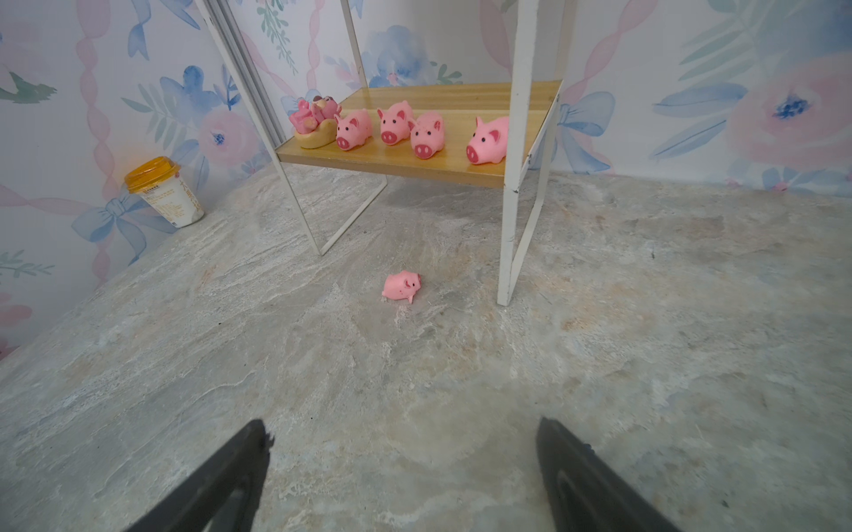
| the fallen pig distance from lens | 36.5cm |
| sideways alignment to the fallen pig | 0.9cm left |
